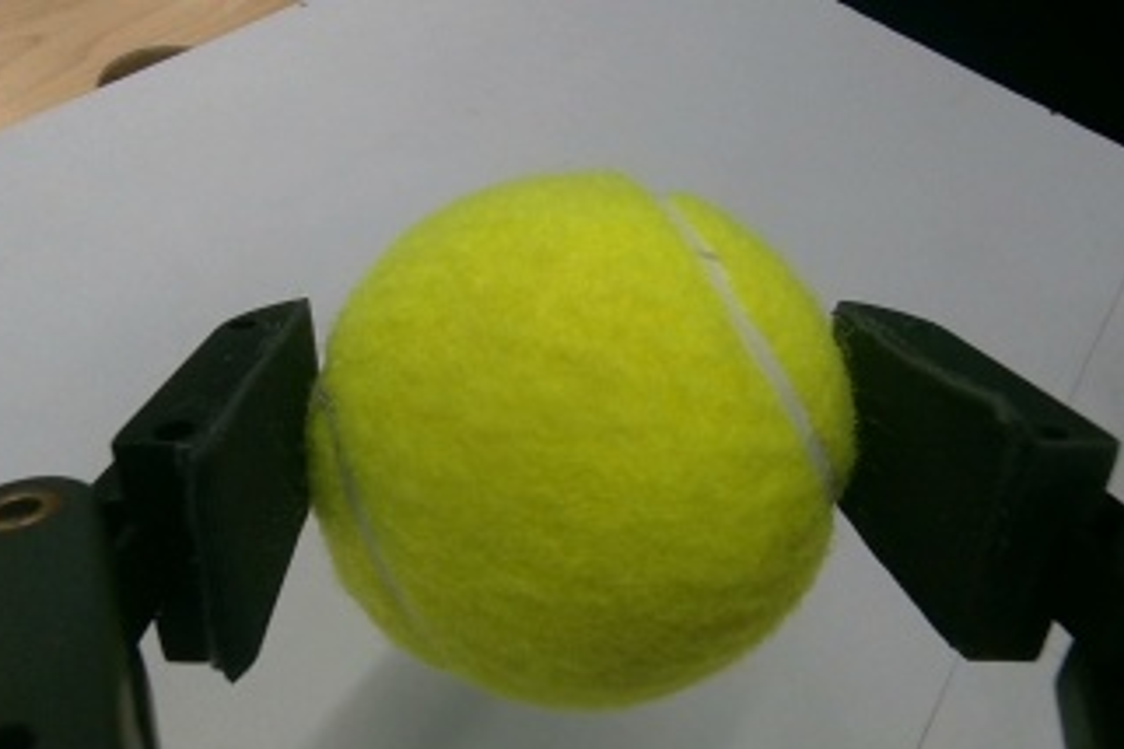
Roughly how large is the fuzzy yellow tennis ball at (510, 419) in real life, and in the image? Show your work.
Actual size ≈ 6.2 cm
Edge pixels: (328, 366), (832, 515)
Size in pixels = √((832 − 328)² + (515 − 366)²) = 526 px
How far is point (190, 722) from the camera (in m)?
0.15
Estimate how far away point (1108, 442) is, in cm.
7.3
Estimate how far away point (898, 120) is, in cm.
30.7
